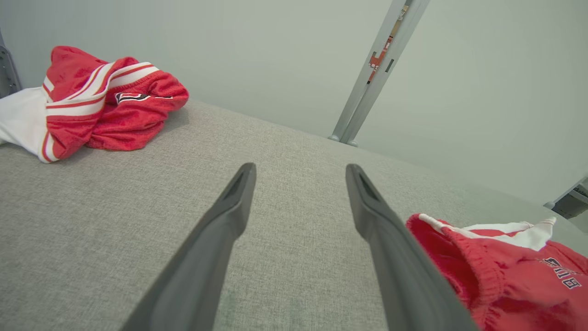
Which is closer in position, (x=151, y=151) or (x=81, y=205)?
(x=81, y=205)

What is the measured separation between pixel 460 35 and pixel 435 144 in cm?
32.6

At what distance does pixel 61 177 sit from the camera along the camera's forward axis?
0.634 feet

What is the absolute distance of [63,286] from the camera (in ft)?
0.444

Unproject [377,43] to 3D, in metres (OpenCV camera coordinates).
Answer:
(0.212, -0.290, 0.566)

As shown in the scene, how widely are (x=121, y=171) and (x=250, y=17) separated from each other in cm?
48.3

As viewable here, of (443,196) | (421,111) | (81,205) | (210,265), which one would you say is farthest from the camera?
(421,111)

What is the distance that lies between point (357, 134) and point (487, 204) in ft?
1.296

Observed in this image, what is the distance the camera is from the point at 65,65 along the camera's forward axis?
10.03 inches

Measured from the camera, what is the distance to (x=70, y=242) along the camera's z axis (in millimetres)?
156

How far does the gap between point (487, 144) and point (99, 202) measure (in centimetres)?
97.3

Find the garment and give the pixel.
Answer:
(514,280)

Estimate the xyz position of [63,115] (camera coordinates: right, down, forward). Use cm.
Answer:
(-22.2, -4.0, 20.4)

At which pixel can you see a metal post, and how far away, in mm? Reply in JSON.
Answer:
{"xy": [377, 69], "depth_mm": 603}

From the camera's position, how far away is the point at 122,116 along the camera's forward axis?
0.781ft

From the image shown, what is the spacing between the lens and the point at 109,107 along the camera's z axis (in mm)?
243

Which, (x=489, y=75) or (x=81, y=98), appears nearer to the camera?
(x=81, y=98)

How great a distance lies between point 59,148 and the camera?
0.642 ft

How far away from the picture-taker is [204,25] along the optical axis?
21.64 inches
